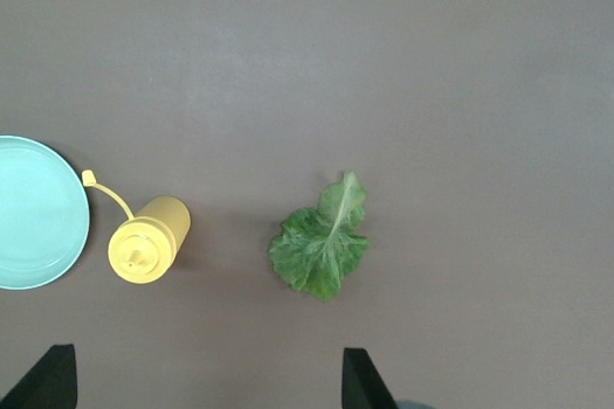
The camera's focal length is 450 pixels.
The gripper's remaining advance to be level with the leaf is 41.6 centimeters.
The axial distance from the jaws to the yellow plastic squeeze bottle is 26.3 centimeters.
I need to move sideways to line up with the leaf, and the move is 11.0 centimeters right.
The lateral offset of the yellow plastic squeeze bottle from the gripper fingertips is 7.9 centimeters left.
